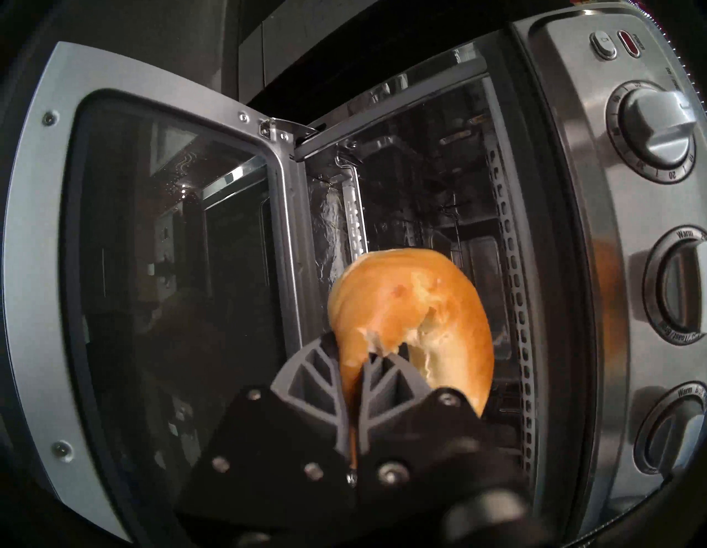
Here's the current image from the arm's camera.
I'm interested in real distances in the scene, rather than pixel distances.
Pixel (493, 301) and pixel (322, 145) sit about 36.0 centimeters from each other.
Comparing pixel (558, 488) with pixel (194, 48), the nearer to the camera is pixel (558, 488).
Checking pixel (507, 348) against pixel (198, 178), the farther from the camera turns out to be pixel (507, 348).
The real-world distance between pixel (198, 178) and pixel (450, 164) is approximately 23.2 centimeters.
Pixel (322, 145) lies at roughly 21.2 centimeters from the camera.
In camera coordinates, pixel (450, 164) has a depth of 26.7 centimeters.
